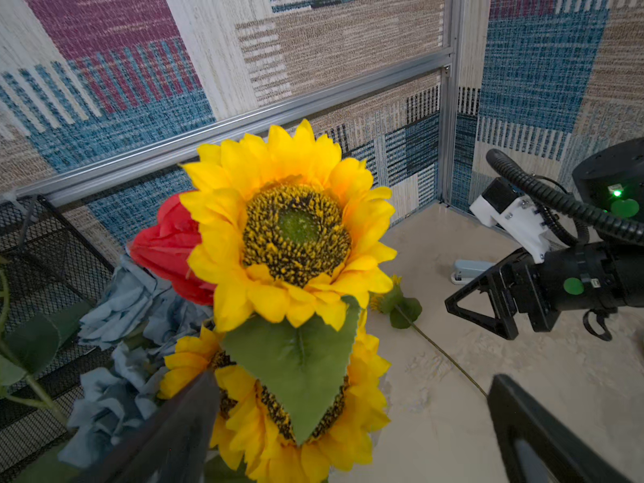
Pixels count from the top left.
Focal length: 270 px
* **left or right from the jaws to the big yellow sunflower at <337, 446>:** left
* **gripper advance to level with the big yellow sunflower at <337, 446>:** 17mm
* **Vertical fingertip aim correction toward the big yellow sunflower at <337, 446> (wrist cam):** down
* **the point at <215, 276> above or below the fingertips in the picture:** above
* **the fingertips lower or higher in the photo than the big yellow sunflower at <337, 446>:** higher
